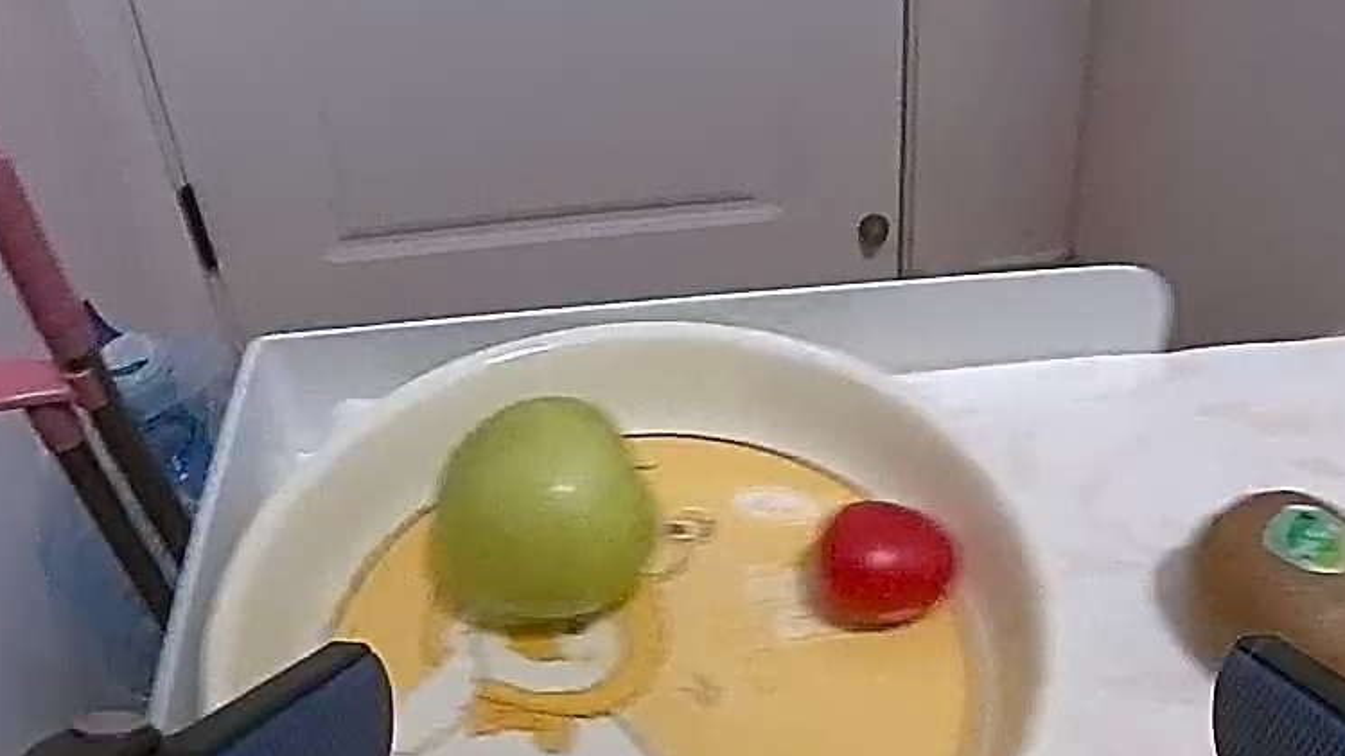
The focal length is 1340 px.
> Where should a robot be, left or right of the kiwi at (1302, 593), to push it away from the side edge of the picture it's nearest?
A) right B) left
A
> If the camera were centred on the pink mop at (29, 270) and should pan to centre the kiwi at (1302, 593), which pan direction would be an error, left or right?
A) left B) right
A
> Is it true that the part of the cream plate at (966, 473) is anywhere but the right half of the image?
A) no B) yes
A
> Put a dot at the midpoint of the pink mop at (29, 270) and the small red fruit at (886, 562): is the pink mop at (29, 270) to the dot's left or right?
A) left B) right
A
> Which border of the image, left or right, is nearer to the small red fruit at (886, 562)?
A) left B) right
B
